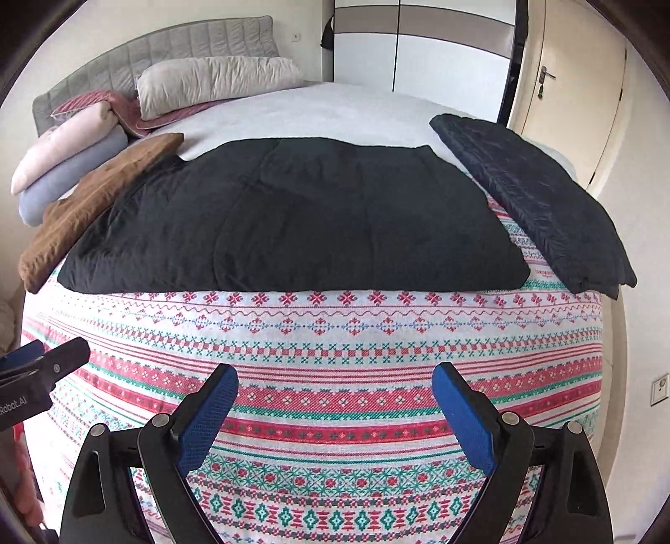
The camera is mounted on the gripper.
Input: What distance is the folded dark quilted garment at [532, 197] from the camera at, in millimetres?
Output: Around 304 mm
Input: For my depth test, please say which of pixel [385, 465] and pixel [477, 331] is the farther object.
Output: Pixel [477, 331]
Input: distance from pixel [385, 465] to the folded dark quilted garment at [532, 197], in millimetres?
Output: Around 424 mm
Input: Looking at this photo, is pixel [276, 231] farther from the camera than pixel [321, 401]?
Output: Yes
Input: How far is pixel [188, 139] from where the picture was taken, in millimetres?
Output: Around 621 mm
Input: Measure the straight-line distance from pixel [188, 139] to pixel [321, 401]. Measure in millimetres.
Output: Around 858 mm
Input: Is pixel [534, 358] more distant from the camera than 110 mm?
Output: Yes
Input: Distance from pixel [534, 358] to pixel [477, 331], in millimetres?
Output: Around 75 mm
